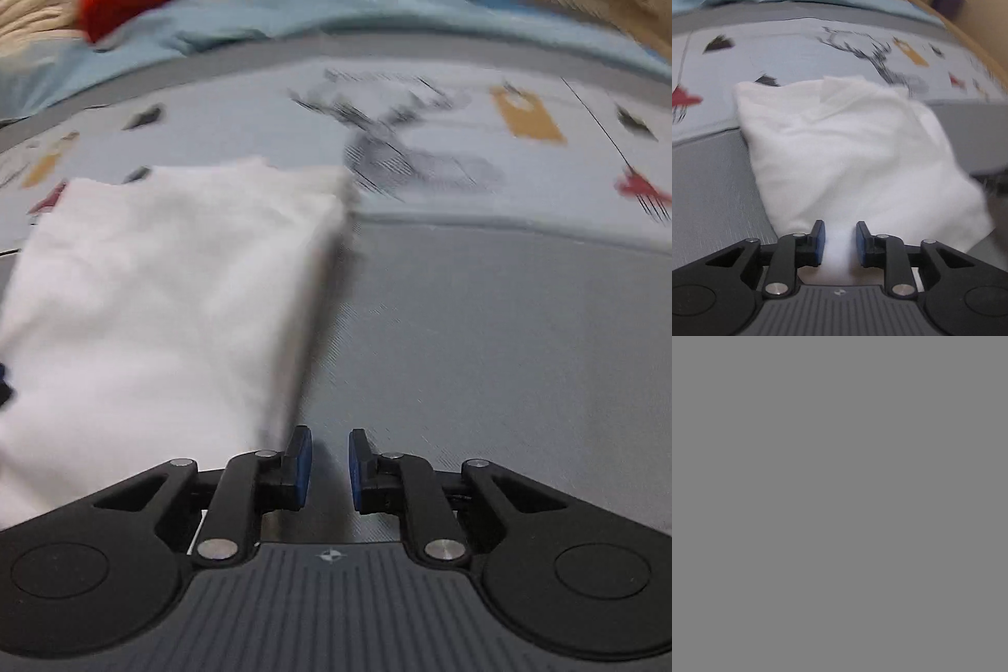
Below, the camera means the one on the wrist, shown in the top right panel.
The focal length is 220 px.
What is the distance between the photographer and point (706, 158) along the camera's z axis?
0.204 metres

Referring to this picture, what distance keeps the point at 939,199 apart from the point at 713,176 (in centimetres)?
22.7

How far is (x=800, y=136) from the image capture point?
0.586 feet

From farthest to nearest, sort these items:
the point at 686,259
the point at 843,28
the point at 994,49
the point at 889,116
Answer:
the point at 994,49, the point at 843,28, the point at 889,116, the point at 686,259

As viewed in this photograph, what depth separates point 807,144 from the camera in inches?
6.91

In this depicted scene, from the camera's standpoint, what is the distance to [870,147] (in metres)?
0.188

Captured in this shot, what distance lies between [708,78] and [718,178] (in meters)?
0.177

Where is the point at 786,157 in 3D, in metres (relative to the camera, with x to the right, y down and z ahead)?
(-0.043, -0.008, 0.170)

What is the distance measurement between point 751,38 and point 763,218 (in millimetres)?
349

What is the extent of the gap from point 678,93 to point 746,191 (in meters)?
0.196

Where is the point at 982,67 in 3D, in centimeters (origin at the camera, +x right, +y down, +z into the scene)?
(57.6, -41.1, 67.0)

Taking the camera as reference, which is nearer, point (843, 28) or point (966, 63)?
point (843, 28)

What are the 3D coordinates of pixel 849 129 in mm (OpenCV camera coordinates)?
(8, -34, 190)

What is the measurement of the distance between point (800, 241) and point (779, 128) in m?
0.112

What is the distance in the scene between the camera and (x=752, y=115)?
0.188 metres

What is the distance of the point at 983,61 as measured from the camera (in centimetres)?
72.9

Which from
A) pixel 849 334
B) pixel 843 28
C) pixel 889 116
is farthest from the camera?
pixel 843 28

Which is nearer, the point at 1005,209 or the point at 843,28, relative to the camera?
the point at 1005,209

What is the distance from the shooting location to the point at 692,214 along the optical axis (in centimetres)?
17.1

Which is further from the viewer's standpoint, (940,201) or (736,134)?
(736,134)

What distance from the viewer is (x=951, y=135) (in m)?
0.342

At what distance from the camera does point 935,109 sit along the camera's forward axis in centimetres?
36.7

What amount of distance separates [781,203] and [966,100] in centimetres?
48.6
